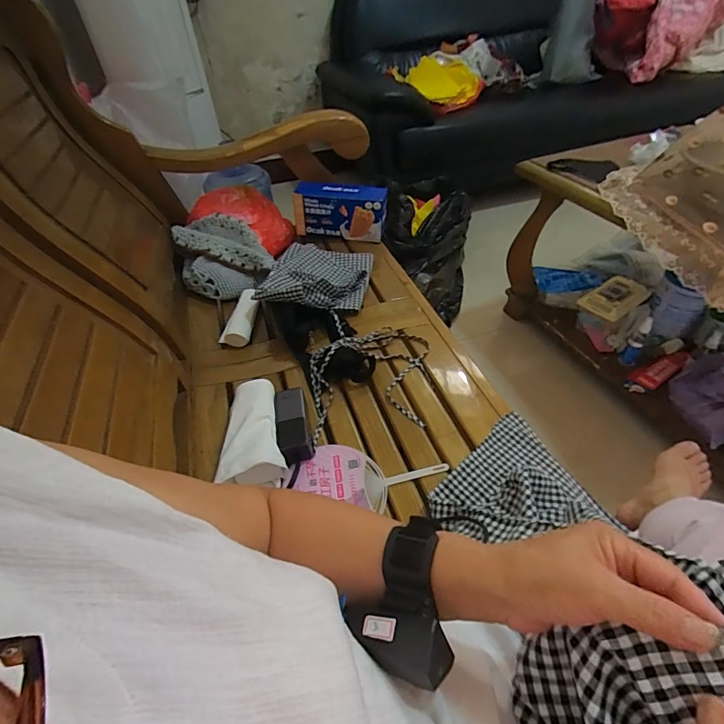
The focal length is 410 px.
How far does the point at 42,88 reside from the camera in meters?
0.865

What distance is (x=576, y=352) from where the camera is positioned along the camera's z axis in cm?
111.0

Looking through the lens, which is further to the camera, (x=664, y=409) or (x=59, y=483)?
(x=664, y=409)

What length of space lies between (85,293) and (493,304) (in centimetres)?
114.8

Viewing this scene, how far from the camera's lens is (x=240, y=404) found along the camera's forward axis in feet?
2.394

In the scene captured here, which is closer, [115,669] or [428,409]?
[115,669]

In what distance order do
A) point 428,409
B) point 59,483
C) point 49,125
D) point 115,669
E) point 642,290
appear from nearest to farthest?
point 115,669 < point 59,483 < point 428,409 < point 49,125 < point 642,290

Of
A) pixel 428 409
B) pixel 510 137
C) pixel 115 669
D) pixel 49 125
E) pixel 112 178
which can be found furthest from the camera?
pixel 510 137

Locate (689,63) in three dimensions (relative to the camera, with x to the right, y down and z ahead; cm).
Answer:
(152.4, -138.9, 192.3)

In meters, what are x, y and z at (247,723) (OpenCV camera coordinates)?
(-0.049, 0.156, 0.179)

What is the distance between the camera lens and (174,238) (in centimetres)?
105.2

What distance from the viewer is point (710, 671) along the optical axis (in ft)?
0.668

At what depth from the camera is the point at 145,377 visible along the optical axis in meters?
0.644

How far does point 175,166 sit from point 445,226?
0.840 metres

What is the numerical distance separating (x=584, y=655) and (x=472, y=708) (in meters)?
0.087

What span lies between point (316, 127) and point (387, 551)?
114.3 centimetres

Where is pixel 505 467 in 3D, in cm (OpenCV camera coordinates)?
(22.5, 16.5, 64.8)

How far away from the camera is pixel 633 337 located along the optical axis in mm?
1029

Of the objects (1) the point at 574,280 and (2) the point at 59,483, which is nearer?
(2) the point at 59,483

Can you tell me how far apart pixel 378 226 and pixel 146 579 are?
1.110 metres

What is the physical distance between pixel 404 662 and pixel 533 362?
3.428ft

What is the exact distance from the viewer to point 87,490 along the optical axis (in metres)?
0.194

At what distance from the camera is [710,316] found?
1.012 m
